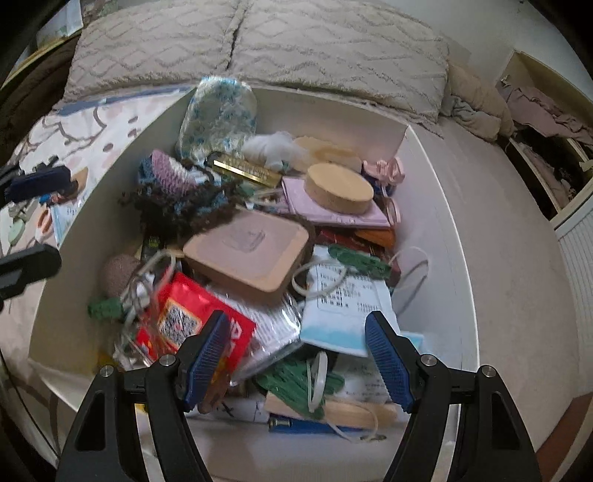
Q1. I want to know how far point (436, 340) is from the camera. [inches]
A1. 5.3 inches

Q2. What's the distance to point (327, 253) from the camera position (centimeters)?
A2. 17.7 centimeters

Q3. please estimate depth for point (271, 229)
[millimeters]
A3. 159 millimeters

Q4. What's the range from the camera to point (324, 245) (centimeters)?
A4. 18.6 centimeters

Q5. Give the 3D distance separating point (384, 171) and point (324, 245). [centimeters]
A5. 12.2 centimeters

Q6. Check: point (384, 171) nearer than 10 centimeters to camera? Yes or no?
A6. no

